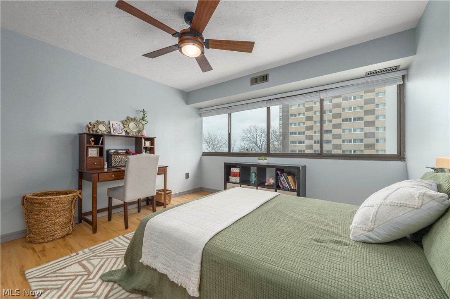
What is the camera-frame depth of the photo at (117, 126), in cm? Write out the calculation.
Edge pixels: (110, 127), (123, 127)
Actual size across the line of sight ≈ 22.6 cm
Apparent size = 123 - 110 = 13 px
Focal length ≈ 170 px
Distance = focal length * actual size / apparent size = 170 * 22.6 / 13 = 295.5 cm
